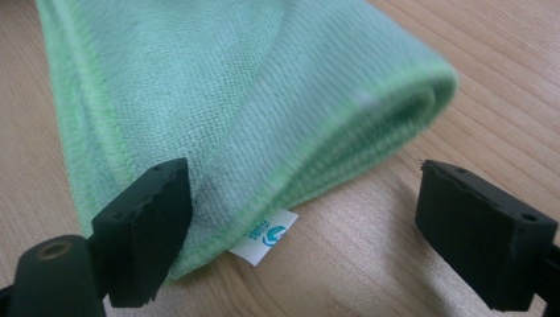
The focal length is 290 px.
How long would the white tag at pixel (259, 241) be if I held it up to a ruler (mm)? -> about 21mm
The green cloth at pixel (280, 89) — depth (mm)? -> about 94mm
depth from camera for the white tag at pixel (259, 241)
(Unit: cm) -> about 9.3cm
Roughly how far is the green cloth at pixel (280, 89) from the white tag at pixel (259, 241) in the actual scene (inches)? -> about 2.0in
